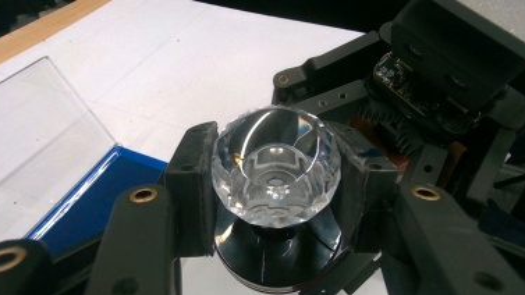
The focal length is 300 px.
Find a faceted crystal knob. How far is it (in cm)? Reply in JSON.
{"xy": [275, 150], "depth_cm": 8.4}
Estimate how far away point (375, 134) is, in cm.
16.5
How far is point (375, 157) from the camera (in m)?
0.08
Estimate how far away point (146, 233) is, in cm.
6.4
